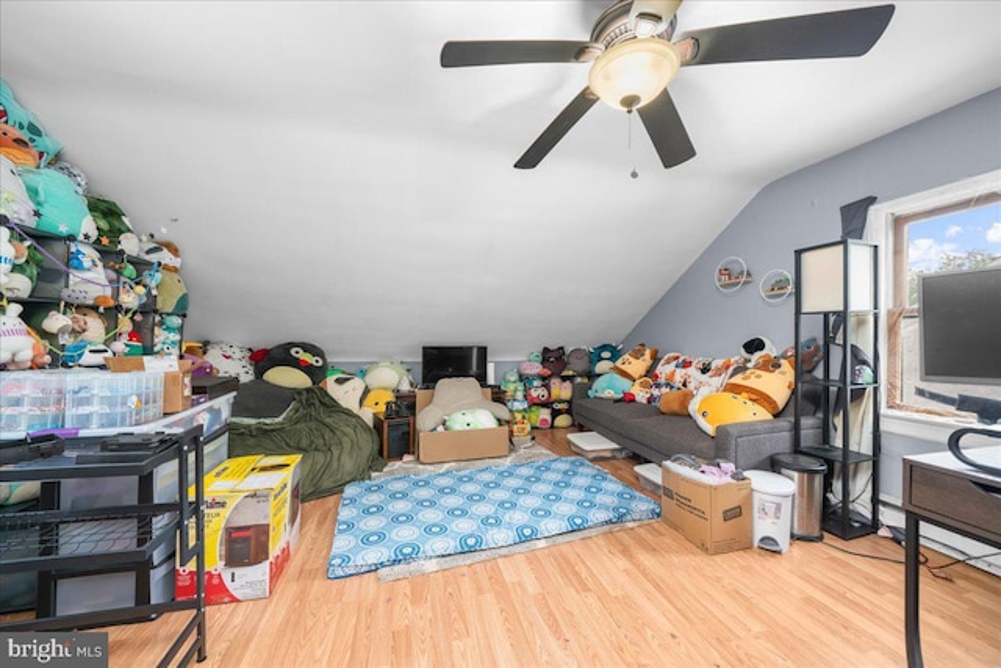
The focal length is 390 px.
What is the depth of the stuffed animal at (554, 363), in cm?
460.9
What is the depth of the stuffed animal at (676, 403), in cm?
324.7
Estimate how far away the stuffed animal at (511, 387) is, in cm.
444.9
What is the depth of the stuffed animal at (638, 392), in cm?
388.9
